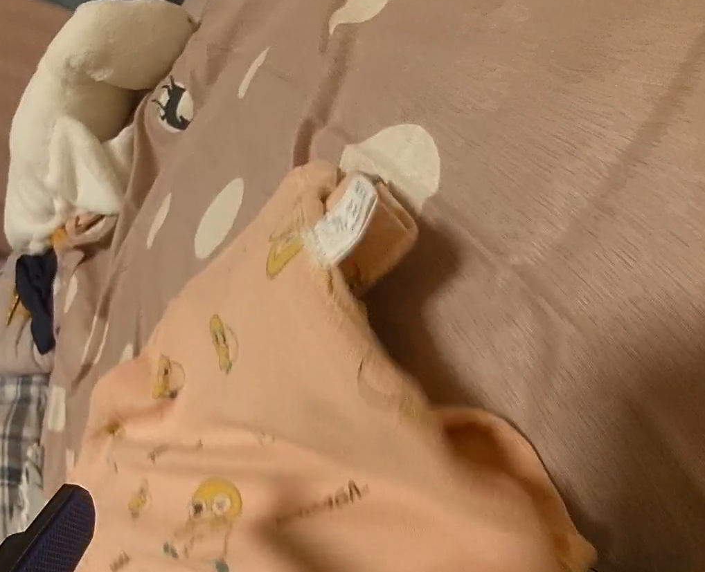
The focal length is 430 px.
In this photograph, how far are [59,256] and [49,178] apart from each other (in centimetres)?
14.5

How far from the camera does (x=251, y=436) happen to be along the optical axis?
14.4cm

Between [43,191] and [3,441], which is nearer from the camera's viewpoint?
[43,191]

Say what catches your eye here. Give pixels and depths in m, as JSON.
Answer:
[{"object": "garment", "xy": [278, 410], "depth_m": 0.133}, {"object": "white label", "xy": [347, 216], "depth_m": 0.131}]

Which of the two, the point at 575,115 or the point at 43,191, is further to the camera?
the point at 43,191

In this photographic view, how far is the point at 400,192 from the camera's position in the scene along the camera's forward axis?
0.161m

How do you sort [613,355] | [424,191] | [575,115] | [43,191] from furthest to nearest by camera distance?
[43,191] > [424,191] > [575,115] > [613,355]

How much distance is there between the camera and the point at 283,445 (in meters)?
0.134

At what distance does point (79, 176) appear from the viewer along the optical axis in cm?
51.2

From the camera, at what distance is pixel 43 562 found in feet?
0.189

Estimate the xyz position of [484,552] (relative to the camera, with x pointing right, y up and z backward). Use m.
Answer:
(0.033, -0.058, -0.081)

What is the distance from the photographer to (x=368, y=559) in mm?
101

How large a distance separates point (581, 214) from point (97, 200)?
1.983 feet

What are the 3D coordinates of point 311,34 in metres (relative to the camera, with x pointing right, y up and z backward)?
(-0.023, 0.209, -0.307)

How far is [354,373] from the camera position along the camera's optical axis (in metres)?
0.113

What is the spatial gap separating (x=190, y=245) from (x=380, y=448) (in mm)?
272

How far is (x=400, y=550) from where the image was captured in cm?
9.6

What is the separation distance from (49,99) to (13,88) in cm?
90.6
